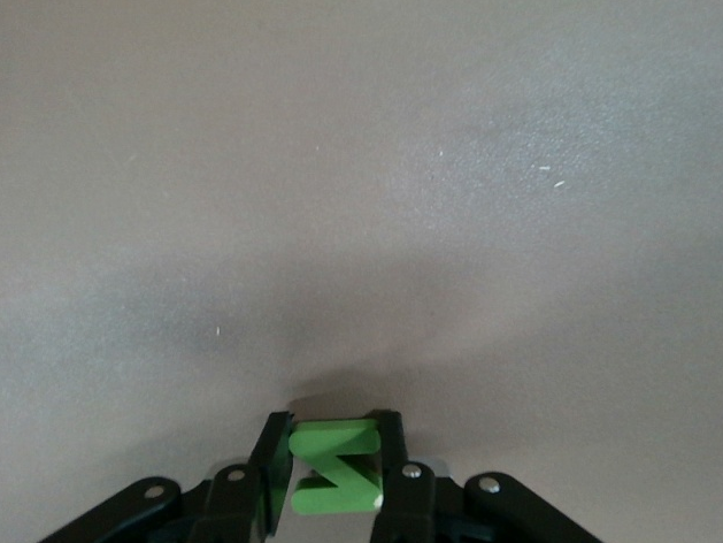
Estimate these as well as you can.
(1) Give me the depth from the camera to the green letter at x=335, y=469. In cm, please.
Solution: Its depth is about 15.3cm.
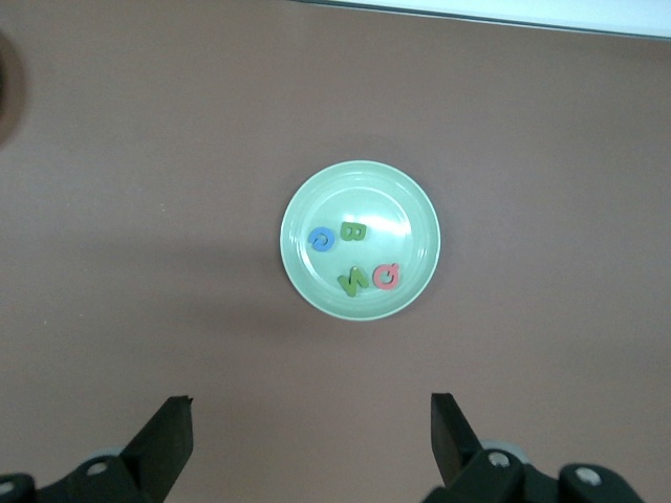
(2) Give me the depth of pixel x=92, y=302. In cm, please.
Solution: Its depth is about 54.2cm.
